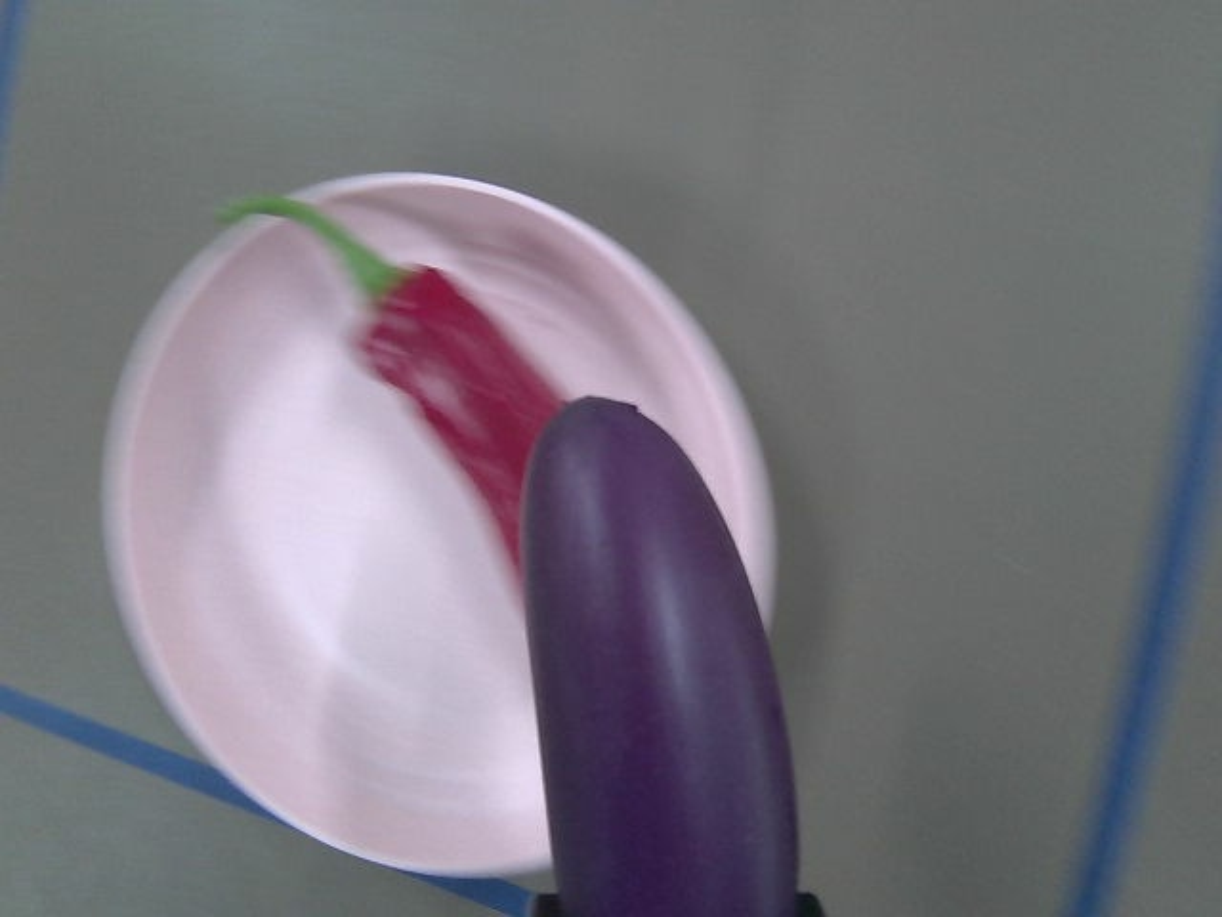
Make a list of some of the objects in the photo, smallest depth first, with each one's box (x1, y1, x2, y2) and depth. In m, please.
1. red chili pepper: [221, 197, 563, 567]; 0.259 m
2. pink bowl: [103, 174, 773, 875]; 0.280 m

